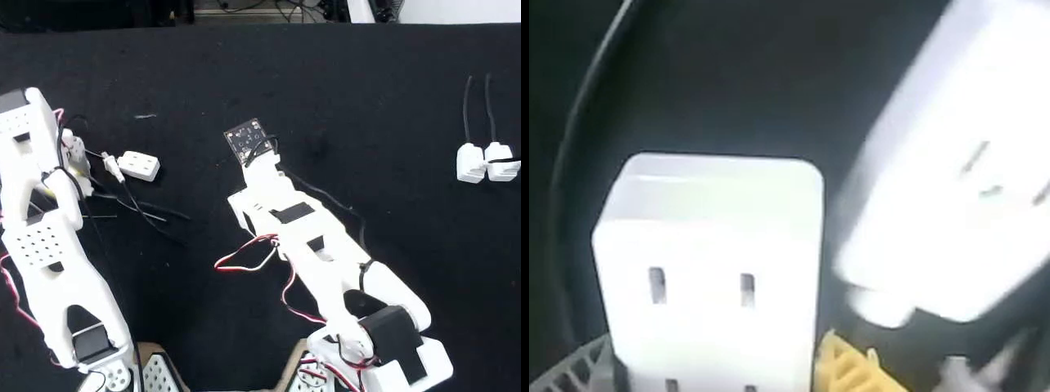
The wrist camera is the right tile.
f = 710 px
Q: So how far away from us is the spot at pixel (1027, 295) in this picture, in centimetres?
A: 13.3 cm
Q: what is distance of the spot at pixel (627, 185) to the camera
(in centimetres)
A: 10.5 cm
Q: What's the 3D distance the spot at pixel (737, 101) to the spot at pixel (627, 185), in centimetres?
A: 2.5 cm
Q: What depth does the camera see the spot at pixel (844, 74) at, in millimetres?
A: 116 mm
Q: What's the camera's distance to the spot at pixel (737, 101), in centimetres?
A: 11.9 cm
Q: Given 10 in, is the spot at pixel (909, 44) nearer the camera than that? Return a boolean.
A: true
